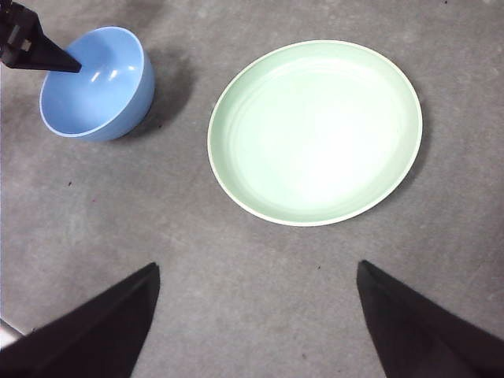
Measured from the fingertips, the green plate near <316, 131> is 253 mm away.
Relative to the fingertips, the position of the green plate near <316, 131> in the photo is higher.
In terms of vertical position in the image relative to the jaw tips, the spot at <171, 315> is further down.
